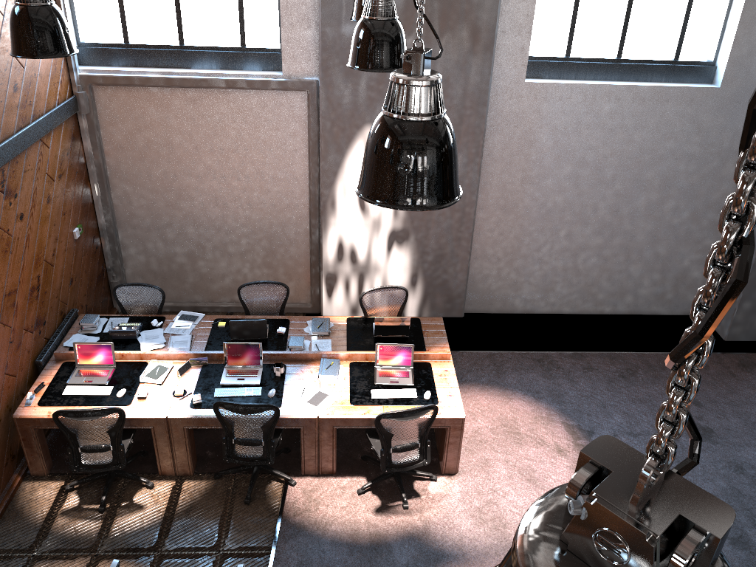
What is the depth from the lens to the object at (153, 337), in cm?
700.8
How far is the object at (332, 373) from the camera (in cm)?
658.5
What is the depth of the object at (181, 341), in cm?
693.3
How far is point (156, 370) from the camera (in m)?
6.438
